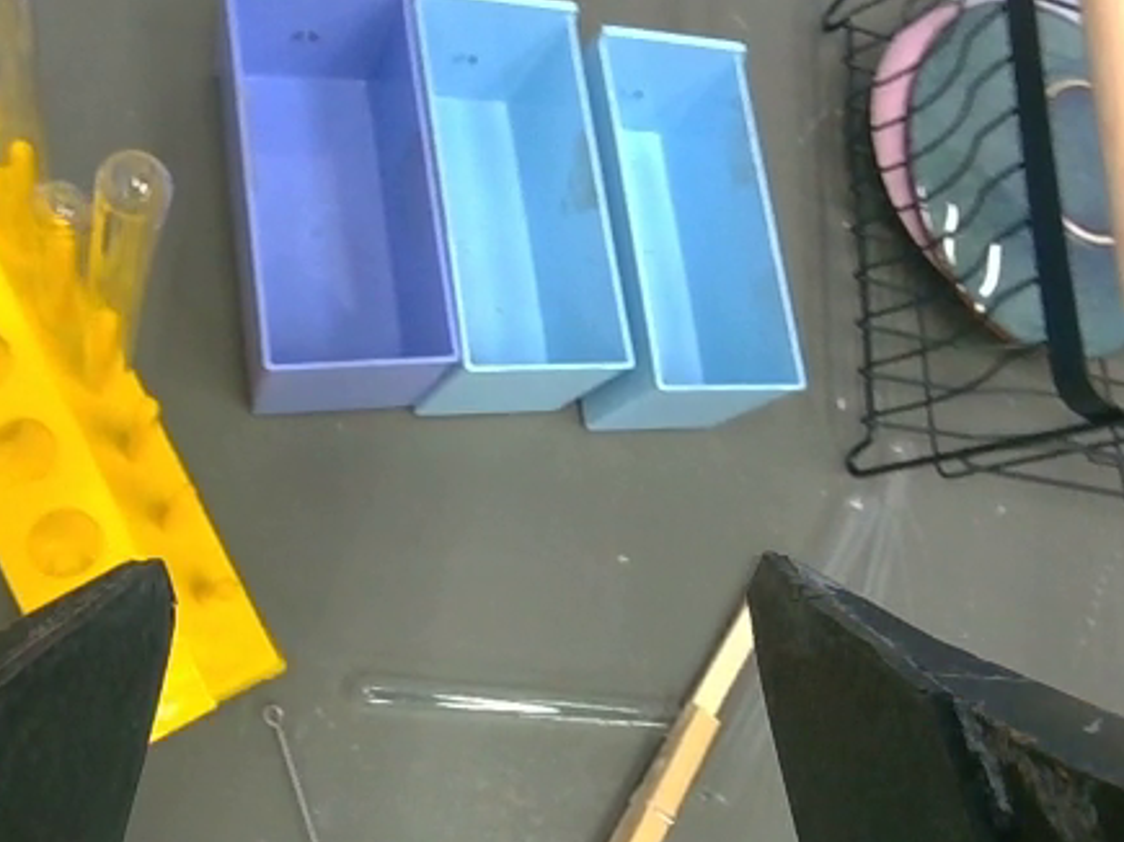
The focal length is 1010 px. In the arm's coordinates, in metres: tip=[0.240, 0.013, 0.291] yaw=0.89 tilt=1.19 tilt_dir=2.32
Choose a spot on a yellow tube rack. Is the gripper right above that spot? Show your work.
Yellow tube rack: at (65, 466)
Spot straight below the gripper: (235, 690)
Gap right in the image: about -0.066 m
Gap up in the image: about 0.062 m
Image right, in the arm's axes = (cos(yaw), sin(yaw)) = (cos(0.89), sin(0.89)) = (0.629, 0.777)
Image up, in the arm's axes = (-sin(yaw), cos(yaw)) = (-0.777, 0.629)
Move = gap right * image right + gap up * image up = -0.066 * (0.629, 0.777) + 0.062 * (-0.777, 0.629) = (-0.090, -0.012) m
New position = tip + move = (0.240, 0.013) + (-0.090, -0.012) = (0.150, 0.001) m
Length of the move = sqrt((-0.090)^2 + (-0.012)^2) = 0.091 m
Lined up (within 0.02 m)? 0.091 >= 0.02, so no
